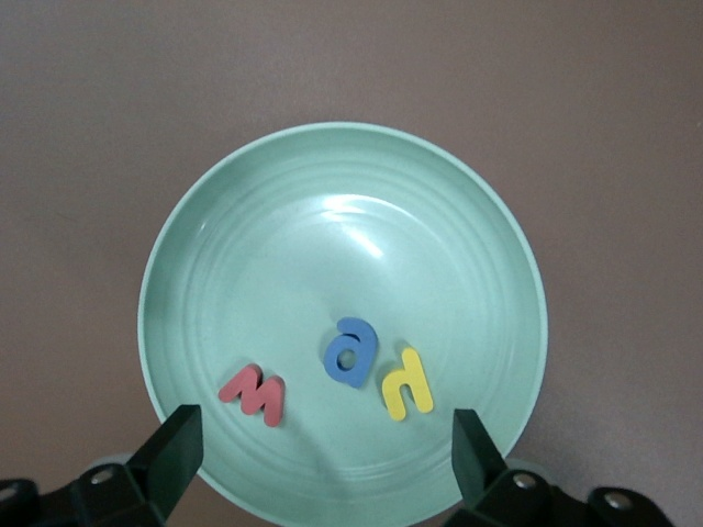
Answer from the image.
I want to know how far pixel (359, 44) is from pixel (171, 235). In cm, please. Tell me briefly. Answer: roughly 14.4 cm
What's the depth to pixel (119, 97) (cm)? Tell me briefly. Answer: About 24.6 cm from the camera.
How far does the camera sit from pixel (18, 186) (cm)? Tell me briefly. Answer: Close to 25.1 cm.
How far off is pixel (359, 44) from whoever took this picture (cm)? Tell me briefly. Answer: Around 23.3 cm.
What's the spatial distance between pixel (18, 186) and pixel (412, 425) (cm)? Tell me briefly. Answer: About 26.7 cm apart.
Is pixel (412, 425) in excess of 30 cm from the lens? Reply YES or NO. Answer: NO.
